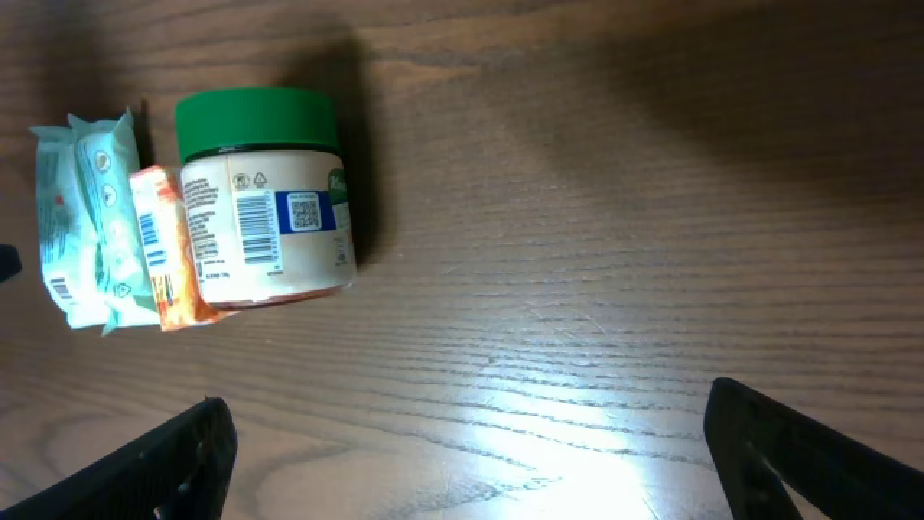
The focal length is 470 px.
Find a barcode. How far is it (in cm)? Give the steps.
Position in the image: (254, 207)
Opposite edges: (253, 195), (263, 262)
Span in pixels = √((263 − 253)² + (262 − 195)²) = 68 px
True span ≈ 2.6 cm
Depth = focal length × true span ÷ span in pixels = 470 × 2.6 ÷ 68 = 18.0 cm
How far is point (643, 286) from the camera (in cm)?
18.9
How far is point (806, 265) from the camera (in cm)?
16.8
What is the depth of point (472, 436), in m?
0.224
